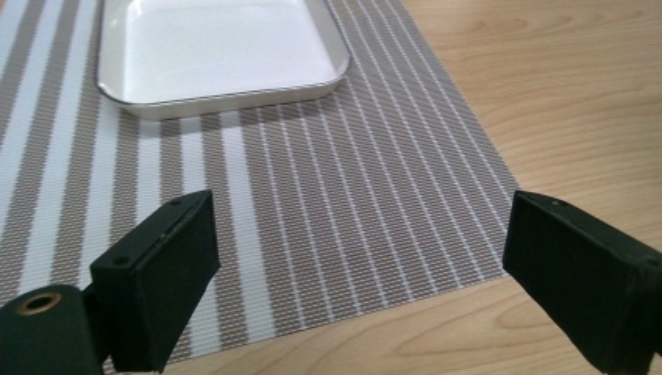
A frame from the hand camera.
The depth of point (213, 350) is 0.14 m.
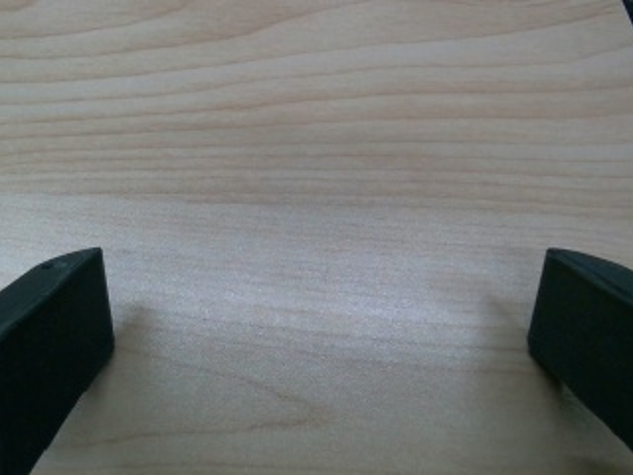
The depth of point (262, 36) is 0.14 m.
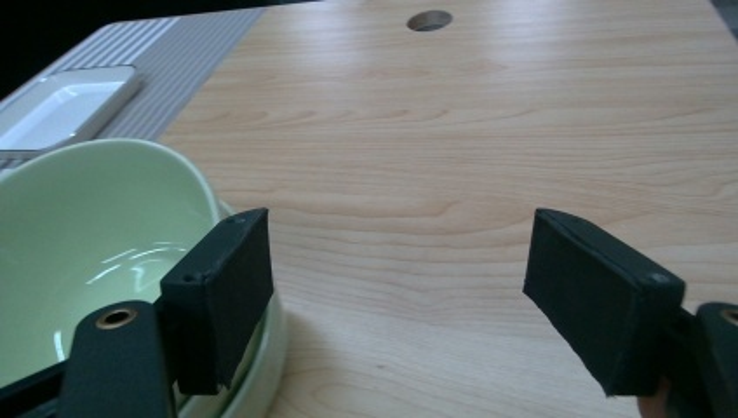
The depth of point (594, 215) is 0.22 m.
